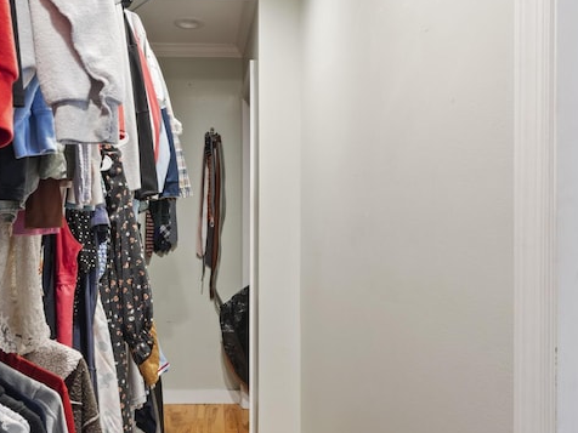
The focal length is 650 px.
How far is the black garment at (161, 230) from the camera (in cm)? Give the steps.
Endpoints: (161, 197), (165, 255)
Actual size ≈ 30.7 cm
Size in the image = √((165 − 161)² + (255 − 197)²) = 58 px
Distance = focal length × actual size / size in the image = 650 × 30.7 / 58 = 344.1 cm
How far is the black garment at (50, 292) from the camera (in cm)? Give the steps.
Endpoints: (50, 234), (50, 337)
Actual size ≈ 25.3 cm
Size in the image = 337 − 234 = 103 px
Distance = focal length × actual size / size in the image = 650 × 25.3 / 103 = 159.7 cm
